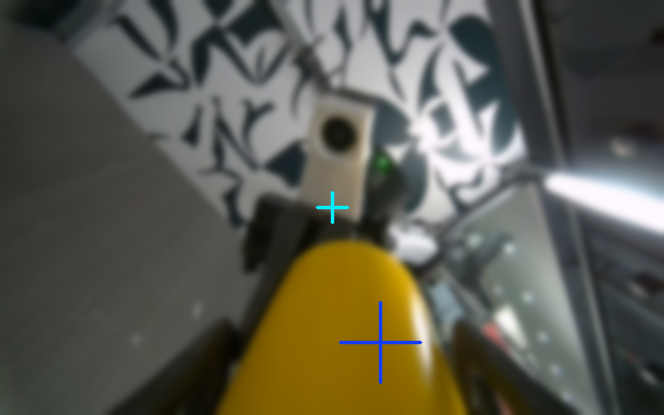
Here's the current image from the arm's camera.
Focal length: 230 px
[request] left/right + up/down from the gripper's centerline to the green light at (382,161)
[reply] 0.044m to the right and 0.015m up
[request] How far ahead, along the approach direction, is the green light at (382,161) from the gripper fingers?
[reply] 0.161m
